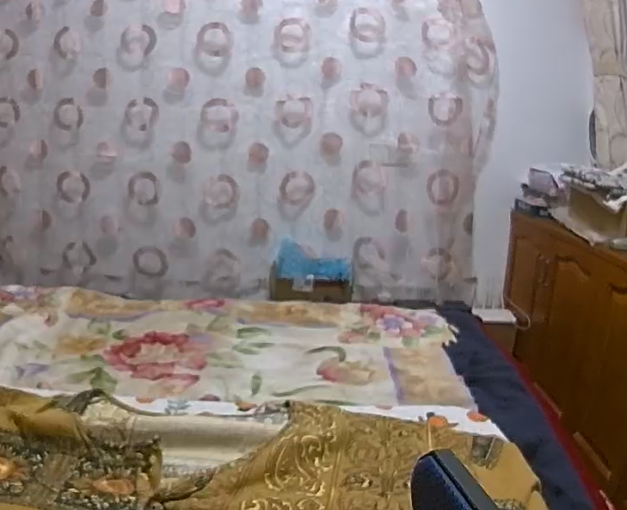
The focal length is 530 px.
- Camera distance of point column 138, row 27?
- About 6.5ft.
- How far away does point column 49, row 484 sit from the point where this was shot?
- About 1.1ft.
- How far off is point column 138, row 27 from point column 123, row 463?
- About 6.7ft.
- What's the depth to point column 533, row 294?
- About 6.7ft.
